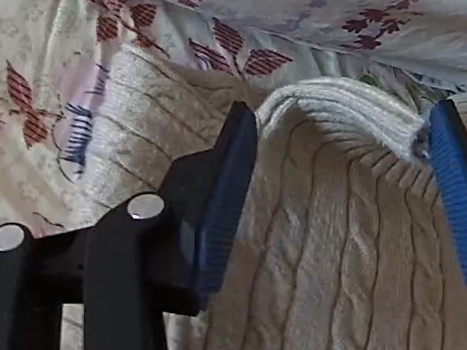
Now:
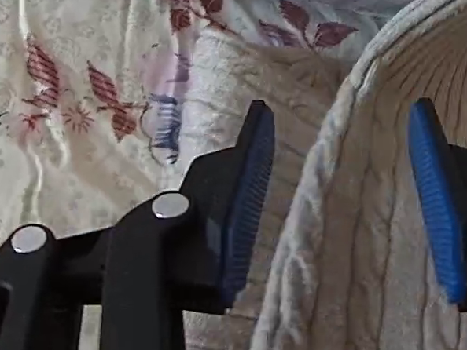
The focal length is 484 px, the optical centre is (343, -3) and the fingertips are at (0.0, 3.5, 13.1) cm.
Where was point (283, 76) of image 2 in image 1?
[200, 103]
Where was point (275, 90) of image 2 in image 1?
[189, 117]
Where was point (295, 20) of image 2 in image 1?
[227, 43]
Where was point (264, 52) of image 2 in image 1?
[185, 75]
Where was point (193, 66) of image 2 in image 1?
[110, 80]
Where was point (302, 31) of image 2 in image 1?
[233, 56]
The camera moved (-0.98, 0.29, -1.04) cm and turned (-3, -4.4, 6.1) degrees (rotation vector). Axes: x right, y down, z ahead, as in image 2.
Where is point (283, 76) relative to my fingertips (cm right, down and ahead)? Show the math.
In image 1: (200, 103)
Lens distortion: too large to triangulate
Depth ~ 15.7 cm
Right of the camera = (x - centre x) * depth / focal length = (283 - 343) * 15.7 / 484 = -1.9 cm
Down from the camera = (y - centre y) * depth / focal length = (76 - (-3)) * 15.7 / 484 = 2.6 cm
From the fingertips = (right, down, depth) - fingertips = (-1.9, 2.6, 15.7) - (0.0, 3.5, 13.1) = (-1.9, -0.9, 2.6) cm
Between the fingers? no
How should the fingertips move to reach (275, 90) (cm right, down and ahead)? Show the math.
In image 1: (189, 117)
Lens distortion: too large to triangulate
Depth ~ 15.1 cm
Right of the camera = (x - centre x) * depth / focal length = (275 - 343) * 15.1 / 484 = -2.1 cm
Down from the camera = (y - centre y) * depth / focal length = (90 - (-3)) * 15.1 / 484 = 2.9 cm
From the fingertips = (right, down, depth) - fingertips = (-2.1, 2.9, 15.1) - (0.0, 3.5, 13.1) = (-2.1, -0.6, 2.0) cm
Between the fingers? no
